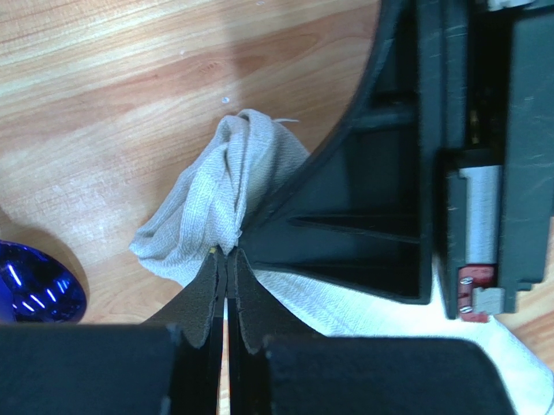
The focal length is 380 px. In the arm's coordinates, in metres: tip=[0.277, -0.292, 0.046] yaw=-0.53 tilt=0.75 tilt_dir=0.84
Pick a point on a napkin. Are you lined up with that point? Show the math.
Napkin: pixel (214, 203)
Going straight down, the gripper lands at: (214, 239)
Offset right in the picture: about -0.005 m
Offset up in the picture: about 0.022 m
Picture right, in the arm's axes = (cos(yaw), sin(yaw)) = (cos(-0.53), sin(-0.53)) = (0.863, -0.506)
Picture up, in the arm's axes = (-sin(yaw), cos(yaw)) = (0.506, 0.863)
Move = offset right * picture right + offset up * picture up = -0.005 * (0.863, -0.506) + 0.022 * (0.506, 0.863) = (0.007, 0.022) m
Goal = tip + move = (0.277, -0.292) + (0.007, 0.022) = (0.284, -0.270) m
Distance to move = sqrt(0.007^2 + 0.022^2) = 0.023 m
Lined up (within 0.02 m)? 0.023 >= 0.02, so no
